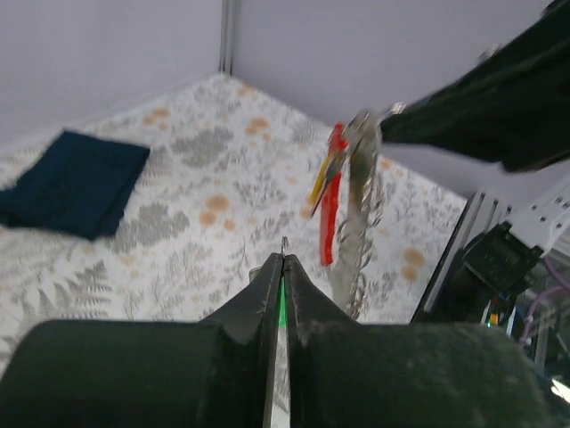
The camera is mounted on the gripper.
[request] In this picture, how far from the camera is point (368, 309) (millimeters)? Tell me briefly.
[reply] The estimated depth of point (368, 309) from the camera is 515 mm.
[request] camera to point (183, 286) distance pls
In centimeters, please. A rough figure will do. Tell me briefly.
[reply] From where the picture was taken, point (183, 286) is about 49 cm away.
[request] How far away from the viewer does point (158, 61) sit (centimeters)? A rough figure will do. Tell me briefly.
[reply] The camera is separated from point (158, 61) by 79 cm.
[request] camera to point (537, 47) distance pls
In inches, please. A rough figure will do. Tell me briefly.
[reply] The z-distance from the camera to point (537, 47) is 6 in.
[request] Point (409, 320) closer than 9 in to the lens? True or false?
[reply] False.
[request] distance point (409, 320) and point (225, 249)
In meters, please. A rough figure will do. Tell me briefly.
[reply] The distance separating point (409, 320) and point (225, 249) is roughly 0.30 m.
